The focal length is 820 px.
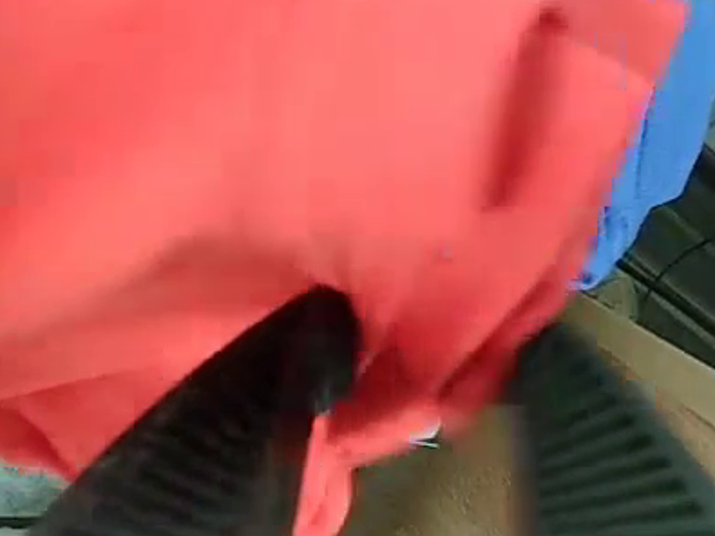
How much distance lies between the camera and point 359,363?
5.29 inches

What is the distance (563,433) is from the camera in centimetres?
9.8

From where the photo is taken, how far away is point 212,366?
11.0cm

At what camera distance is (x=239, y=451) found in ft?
0.32

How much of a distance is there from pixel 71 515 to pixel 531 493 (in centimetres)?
4.8

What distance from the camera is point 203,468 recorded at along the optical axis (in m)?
0.10

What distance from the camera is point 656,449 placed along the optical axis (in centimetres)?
9.7

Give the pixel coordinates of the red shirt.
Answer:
(143,73)

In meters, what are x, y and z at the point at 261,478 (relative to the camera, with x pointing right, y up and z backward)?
(-0.011, -0.024, -0.096)

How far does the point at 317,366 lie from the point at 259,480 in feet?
0.08

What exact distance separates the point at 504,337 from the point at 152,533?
5.8 cm

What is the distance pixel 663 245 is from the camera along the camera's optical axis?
1.23 metres

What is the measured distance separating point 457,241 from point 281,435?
37 mm

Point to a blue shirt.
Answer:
(665,73)

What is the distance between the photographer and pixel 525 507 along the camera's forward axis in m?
0.09

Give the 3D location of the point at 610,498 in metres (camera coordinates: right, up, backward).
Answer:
(0.027, -0.025, -0.090)
